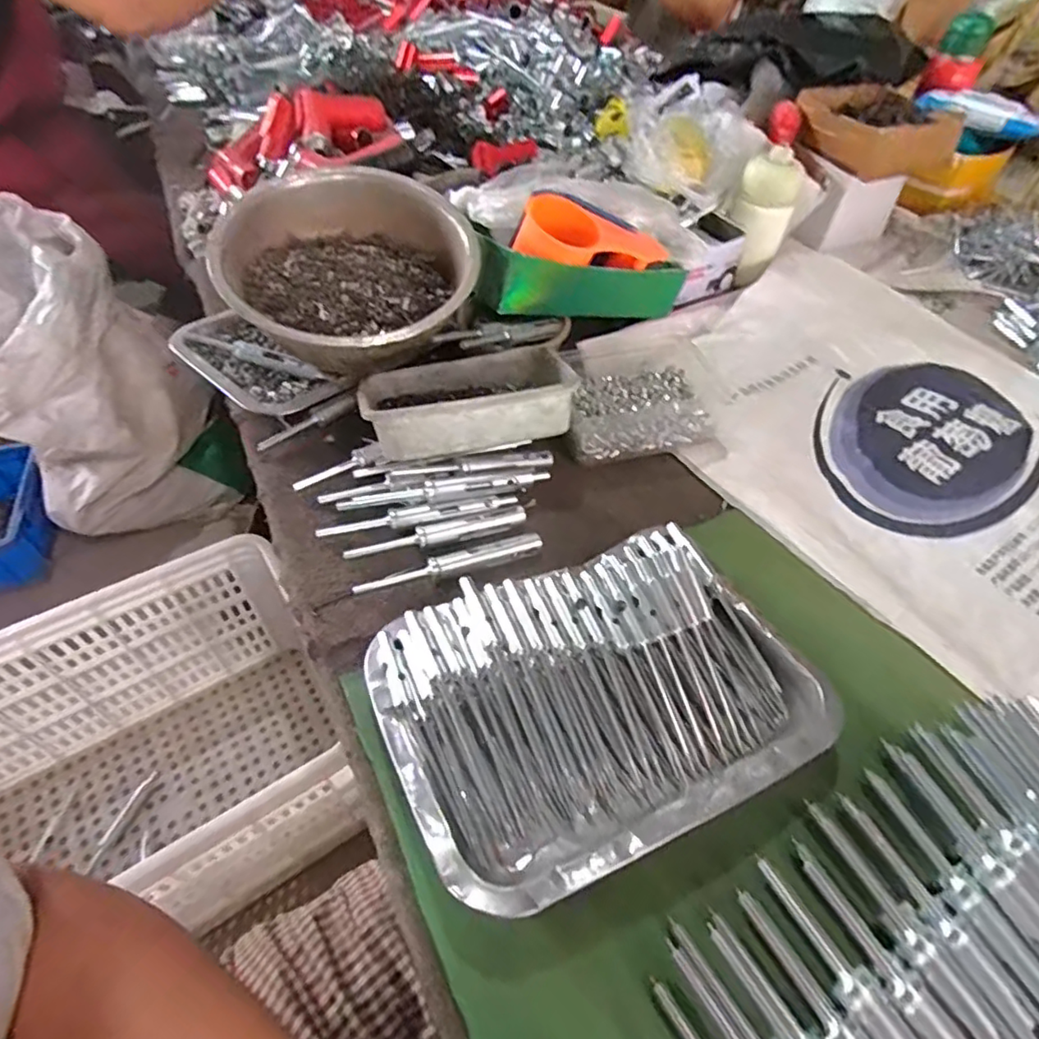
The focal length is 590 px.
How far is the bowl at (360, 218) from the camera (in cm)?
54.9
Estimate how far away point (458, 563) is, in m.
0.437
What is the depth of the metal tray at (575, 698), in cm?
35.9
